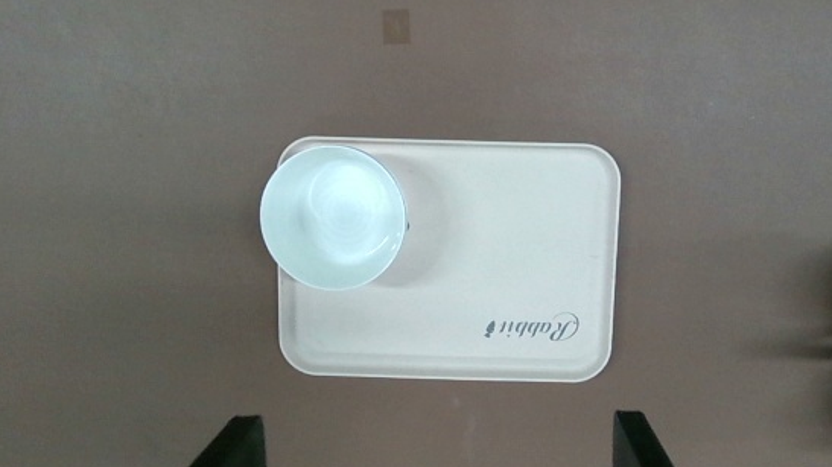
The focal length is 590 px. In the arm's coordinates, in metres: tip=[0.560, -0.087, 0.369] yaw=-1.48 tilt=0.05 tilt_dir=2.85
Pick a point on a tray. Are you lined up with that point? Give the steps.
Tray: pixel (496, 289)
Going straight down, the gripper lands at: (475, 216)
Error right in the picture ≈ 0.018 m
Error up in the picture ≈ -0.068 m
Picture right, in the arm's axes = (cos(yaw), sin(yaw)) = (cos(-1.48), sin(-1.48)) = (0.091, -0.996)
Picture up, in the arm's axes = (-sin(yaw), cos(yaw)) = (0.996, 0.091)
Move = error right × picture right + error up × picture up = 0.018 × (0.091, -0.996) + (-0.068) × (0.996, 0.091) = (-0.066, -0.024) m
Goal = tip + move = (0.560, -0.087) + (-0.066, -0.024) = (0.494, -0.111) m
Length of the move = √((-0.066)² + (-0.024)²) = 0.070 m
Lined up (within 0.02 m)? 0.070 ≥ 0.02, so no
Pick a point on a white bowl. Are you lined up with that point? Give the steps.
White bowl: pixel (333, 210)
Going straight down, the gripper lands at: (475, 216)
Error right in the picture ≈ -0.124 m
Error up in the picture ≈ 0.010 m
Picture right, in the arm's axes = (cos(yaw), sin(yaw)) = (cos(-1.48), sin(-1.48)) = (0.091, -0.996)
Picture up, in the arm's axes = (-sin(yaw), cos(yaw)) = (0.996, 0.091)
Move = error right × picture right + error up × picture up = -0.124 × (0.091, -0.996) + 0.010 × (0.996, 0.091) = (-0.001, 0.124) m
Goal = tip + move = (0.560, -0.087) + (-0.001, 0.124) = (0.559, 0.037) m
Length of the move = √((-0.001)² + 0.124²) = 0.124 m
Lined up (within 0.02 m)? 0.124 ≥ 0.02, so no
